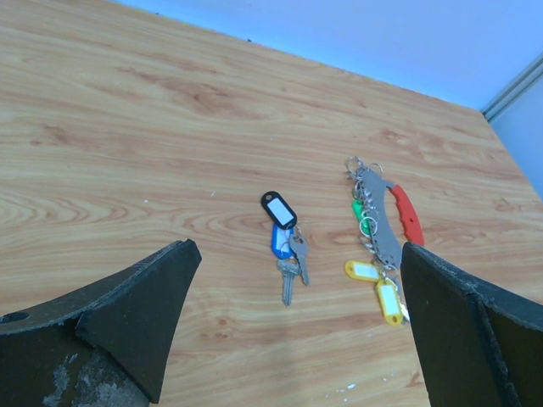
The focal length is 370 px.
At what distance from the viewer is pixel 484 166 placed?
26.23 inches

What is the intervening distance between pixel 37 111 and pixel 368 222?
35.8 centimetres

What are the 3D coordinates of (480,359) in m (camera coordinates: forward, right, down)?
(0.081, 0.049, 0.036)

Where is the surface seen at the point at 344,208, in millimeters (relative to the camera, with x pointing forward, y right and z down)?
(439, 88, 6)

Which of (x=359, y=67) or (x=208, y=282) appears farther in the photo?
(x=359, y=67)

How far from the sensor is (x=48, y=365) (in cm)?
6.8

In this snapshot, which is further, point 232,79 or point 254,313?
point 232,79

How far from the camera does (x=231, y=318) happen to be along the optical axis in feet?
0.999

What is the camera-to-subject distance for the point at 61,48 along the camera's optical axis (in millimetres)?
403

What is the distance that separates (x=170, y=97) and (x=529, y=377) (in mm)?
427

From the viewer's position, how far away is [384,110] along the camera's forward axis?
624 mm

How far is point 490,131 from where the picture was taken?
2.579 ft

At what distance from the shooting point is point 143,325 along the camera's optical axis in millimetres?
107

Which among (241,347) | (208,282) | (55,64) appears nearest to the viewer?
(241,347)

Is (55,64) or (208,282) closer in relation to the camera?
(208,282)

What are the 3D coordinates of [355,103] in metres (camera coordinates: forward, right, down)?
(0.597, 0.138, -0.166)

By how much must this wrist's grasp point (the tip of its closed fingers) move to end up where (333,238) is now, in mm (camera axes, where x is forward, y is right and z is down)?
(255, 60, 20)

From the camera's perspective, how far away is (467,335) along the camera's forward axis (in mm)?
87

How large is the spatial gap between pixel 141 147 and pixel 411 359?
1.115ft

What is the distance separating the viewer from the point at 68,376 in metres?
0.073

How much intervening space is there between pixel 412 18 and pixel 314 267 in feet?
1.643

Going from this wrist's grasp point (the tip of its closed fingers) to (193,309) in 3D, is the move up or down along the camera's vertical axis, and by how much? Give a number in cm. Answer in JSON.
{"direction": "down", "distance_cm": 6.6}

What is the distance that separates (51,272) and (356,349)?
259 millimetres

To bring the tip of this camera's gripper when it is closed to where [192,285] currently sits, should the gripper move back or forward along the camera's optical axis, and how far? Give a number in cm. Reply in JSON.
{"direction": "forward", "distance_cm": 15.9}

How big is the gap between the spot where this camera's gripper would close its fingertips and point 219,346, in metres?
0.174

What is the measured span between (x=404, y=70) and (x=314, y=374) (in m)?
0.619

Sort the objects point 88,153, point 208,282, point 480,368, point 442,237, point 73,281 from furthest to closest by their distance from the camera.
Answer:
point 442,237
point 88,153
point 208,282
point 73,281
point 480,368
